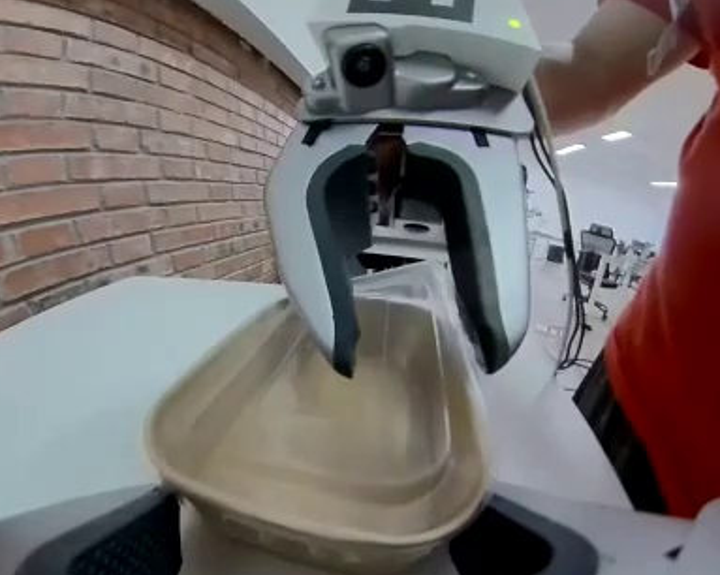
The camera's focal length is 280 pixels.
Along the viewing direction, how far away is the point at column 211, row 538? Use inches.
approximately 3.0 in
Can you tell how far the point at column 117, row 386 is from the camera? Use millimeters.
approximately 154 mm
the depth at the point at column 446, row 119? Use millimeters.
approximately 122 mm
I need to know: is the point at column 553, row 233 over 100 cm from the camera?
yes
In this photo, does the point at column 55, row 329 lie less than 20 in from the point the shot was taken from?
yes
